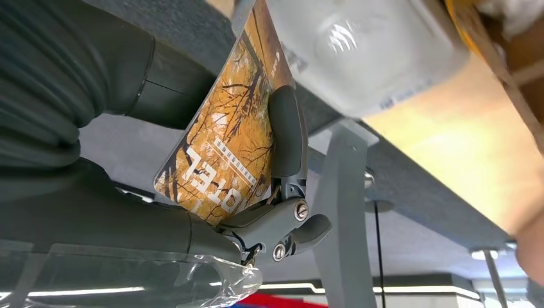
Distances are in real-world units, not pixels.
The vector from pixel column 487, row 51 to pixel column 282, row 18 has a length of 4 inches.
The estimated depth of pixel column 282, row 18 from the camera is 6 inches.
From where the picture was taken, pixel column 518, row 79 is about 4 inches away.
